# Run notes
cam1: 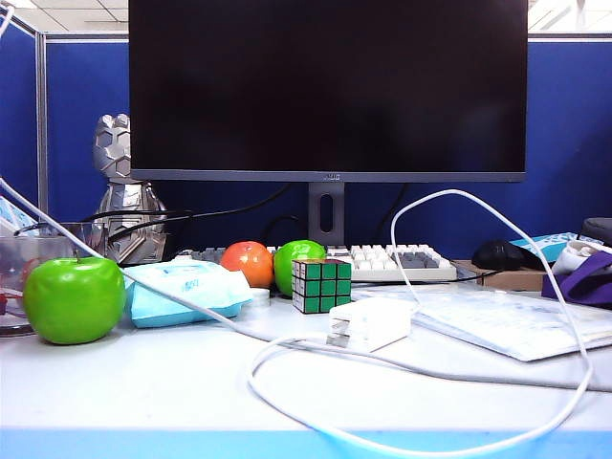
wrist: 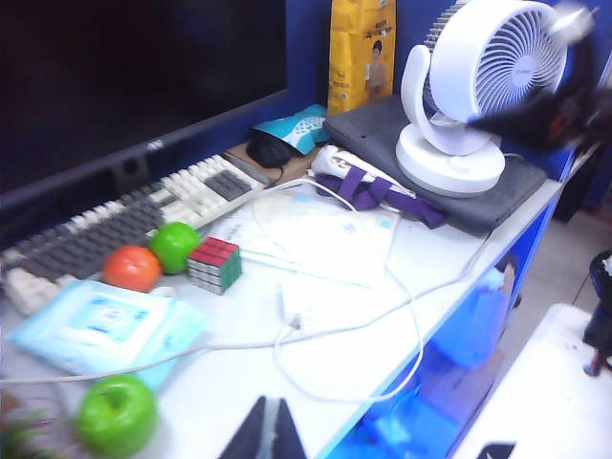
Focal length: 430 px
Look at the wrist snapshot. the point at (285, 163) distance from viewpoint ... 94.5 cm
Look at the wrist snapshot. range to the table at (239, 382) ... 54.7 cm
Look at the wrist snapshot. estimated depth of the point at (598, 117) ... 41.3 cm
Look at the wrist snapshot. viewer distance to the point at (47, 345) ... 53.2 cm
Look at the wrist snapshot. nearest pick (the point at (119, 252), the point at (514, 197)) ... The point at (119, 252)
